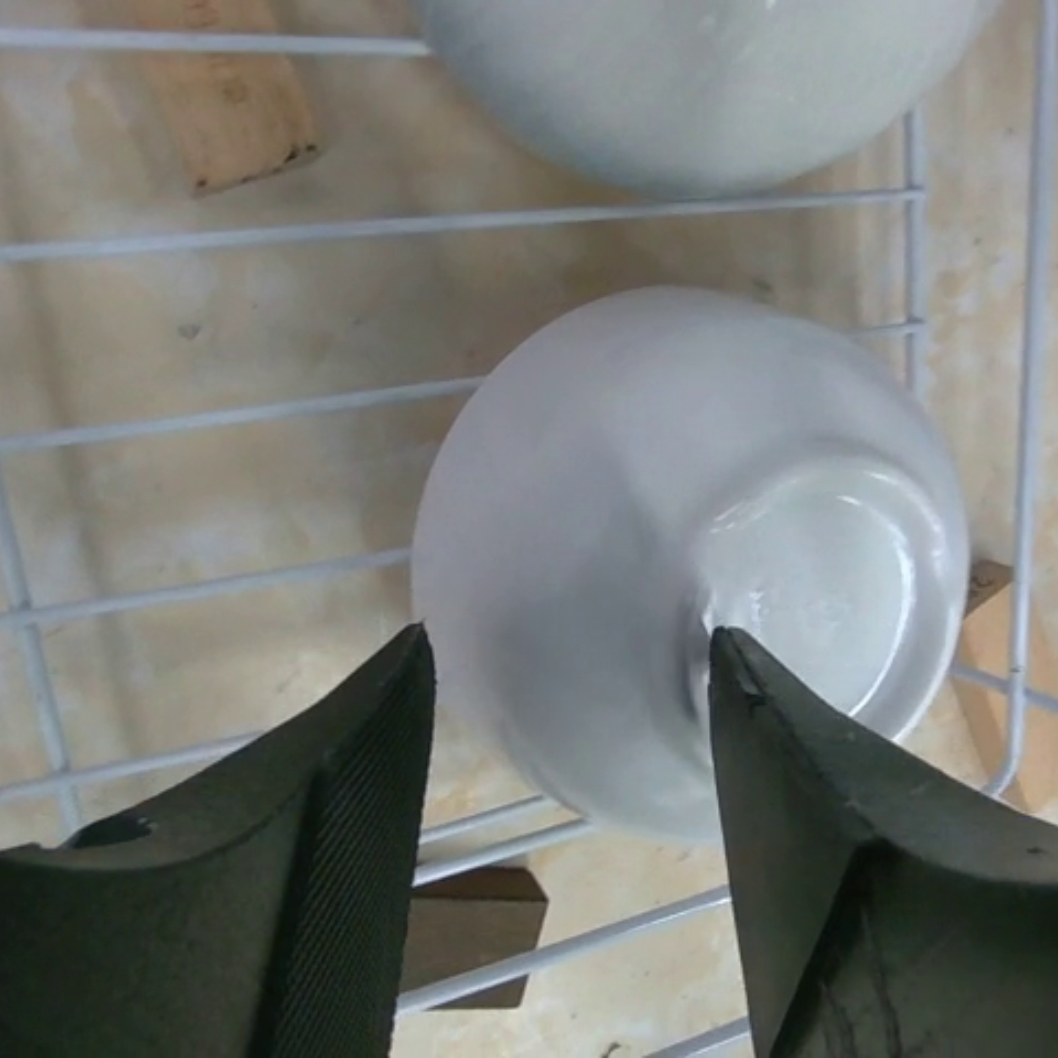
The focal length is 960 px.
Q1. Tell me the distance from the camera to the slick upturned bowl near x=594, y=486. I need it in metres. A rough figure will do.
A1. The camera is 0.15 m from the slick upturned bowl near x=594, y=486.

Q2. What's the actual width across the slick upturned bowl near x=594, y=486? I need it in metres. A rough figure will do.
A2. That'd be about 0.10 m.

